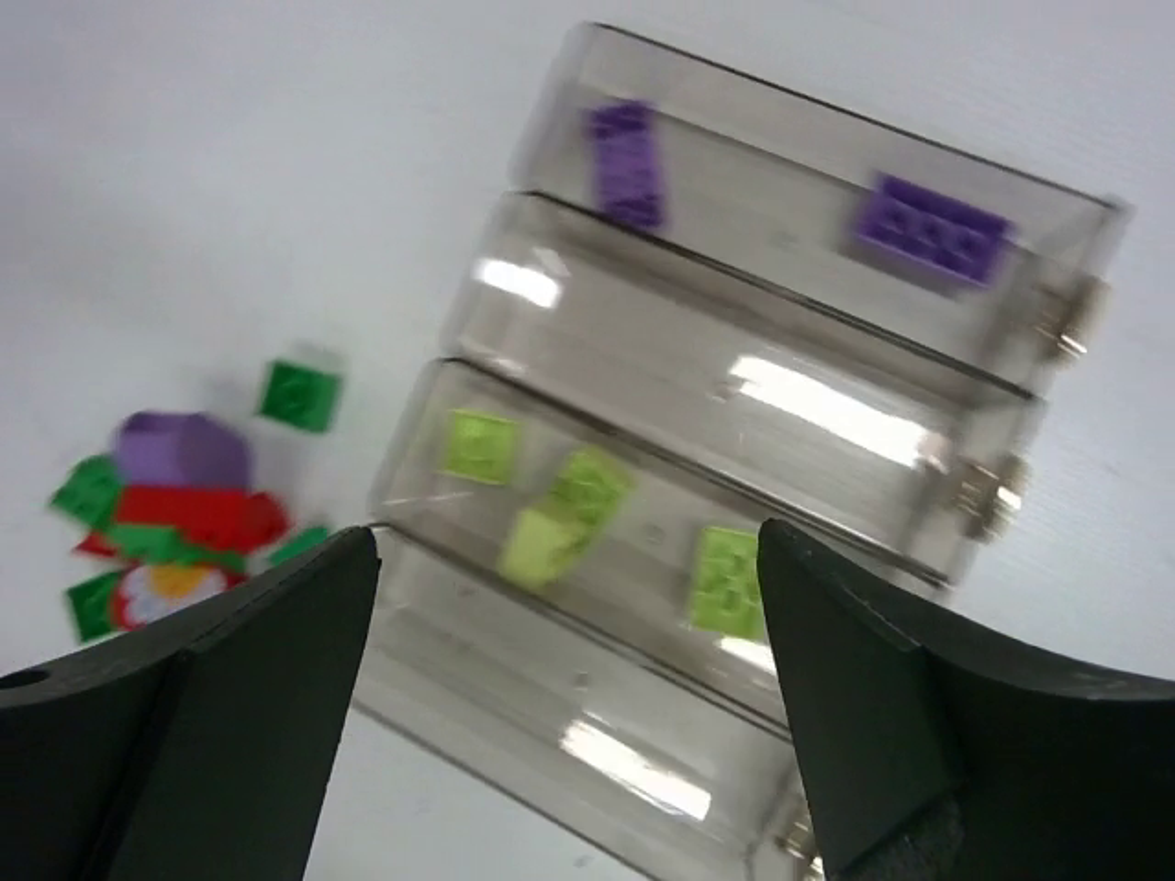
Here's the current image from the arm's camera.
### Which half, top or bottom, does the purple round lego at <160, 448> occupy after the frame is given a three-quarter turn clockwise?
bottom

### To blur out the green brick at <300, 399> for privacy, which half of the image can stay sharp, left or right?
right

